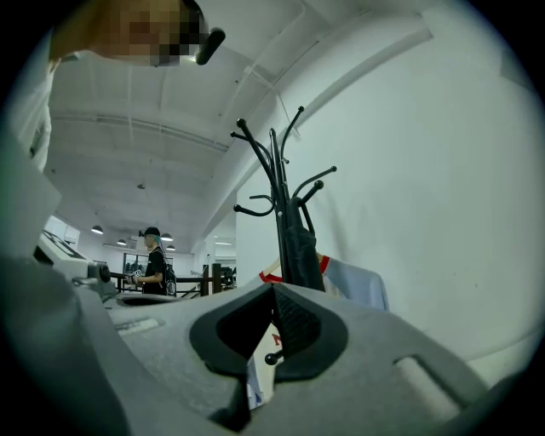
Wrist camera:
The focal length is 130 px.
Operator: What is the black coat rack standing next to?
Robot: A white wall
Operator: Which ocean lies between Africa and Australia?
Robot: The Indian Ocean lies between Africa and Australia.
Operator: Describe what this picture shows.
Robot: A wide-angle view past a grey and black gripper shows a black coat rack in a white room, with a person wearing a cap in the background and part of another person at the upper left.
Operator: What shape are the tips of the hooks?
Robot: Round
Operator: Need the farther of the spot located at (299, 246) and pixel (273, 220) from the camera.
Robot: pixel (273, 220)
